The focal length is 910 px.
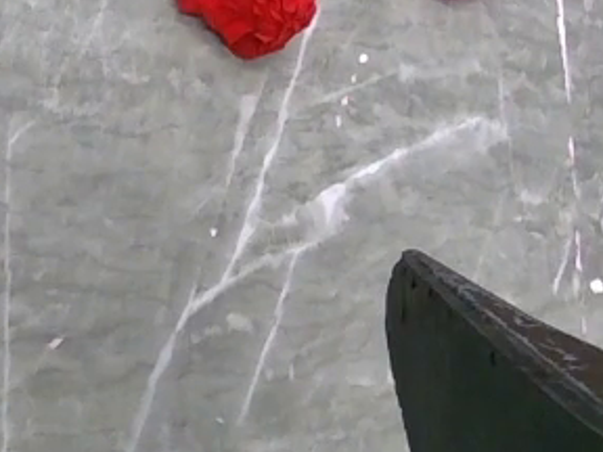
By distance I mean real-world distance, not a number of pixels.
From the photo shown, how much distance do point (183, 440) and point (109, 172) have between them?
8.3 cm

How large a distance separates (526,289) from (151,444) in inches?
6.26

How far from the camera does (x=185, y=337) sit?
0.28 m

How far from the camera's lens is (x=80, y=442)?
0.25 metres

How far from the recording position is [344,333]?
0.31m

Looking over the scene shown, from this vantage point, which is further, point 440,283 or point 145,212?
point 145,212

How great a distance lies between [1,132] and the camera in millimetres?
259

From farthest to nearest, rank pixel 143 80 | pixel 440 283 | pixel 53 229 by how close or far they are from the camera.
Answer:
pixel 143 80
pixel 53 229
pixel 440 283

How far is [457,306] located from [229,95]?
19.7 cm

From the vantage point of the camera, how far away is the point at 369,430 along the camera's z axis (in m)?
0.30

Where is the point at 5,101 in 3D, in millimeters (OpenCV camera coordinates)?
(-90, -37, 262)

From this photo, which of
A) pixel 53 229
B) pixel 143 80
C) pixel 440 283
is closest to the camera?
pixel 440 283

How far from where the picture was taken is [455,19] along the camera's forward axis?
36.8cm

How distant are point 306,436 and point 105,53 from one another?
0.448 ft

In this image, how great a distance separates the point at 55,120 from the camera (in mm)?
269

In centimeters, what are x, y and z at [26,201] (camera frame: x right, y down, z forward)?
(-8.1, -0.7, 25.8)

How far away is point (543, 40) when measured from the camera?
0.39 metres

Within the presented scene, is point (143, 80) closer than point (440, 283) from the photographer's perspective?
No

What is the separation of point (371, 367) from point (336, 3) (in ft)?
0.44

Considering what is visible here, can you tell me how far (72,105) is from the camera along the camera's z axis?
0.896ft

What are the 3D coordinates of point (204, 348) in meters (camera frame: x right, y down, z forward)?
(-0.031, 0.037, 0.279)

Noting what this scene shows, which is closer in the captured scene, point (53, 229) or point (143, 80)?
point (53, 229)

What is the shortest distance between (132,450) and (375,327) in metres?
0.10
